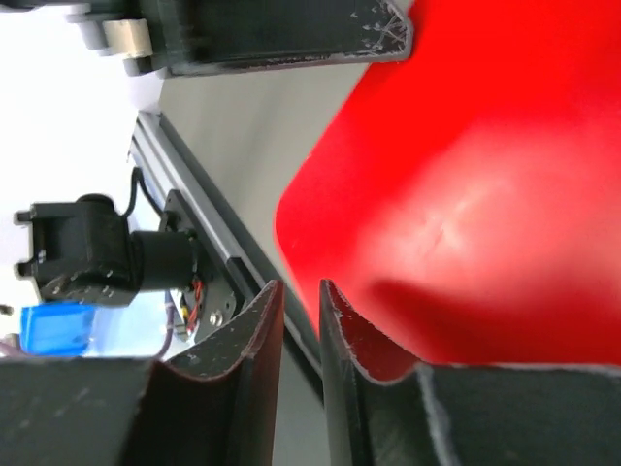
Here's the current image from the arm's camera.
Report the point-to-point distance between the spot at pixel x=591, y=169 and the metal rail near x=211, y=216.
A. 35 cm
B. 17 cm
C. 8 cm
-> A
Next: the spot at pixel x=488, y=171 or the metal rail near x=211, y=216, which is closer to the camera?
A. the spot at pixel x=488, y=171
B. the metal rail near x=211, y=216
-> A
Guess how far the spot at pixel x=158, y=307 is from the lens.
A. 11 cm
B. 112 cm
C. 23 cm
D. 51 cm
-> D
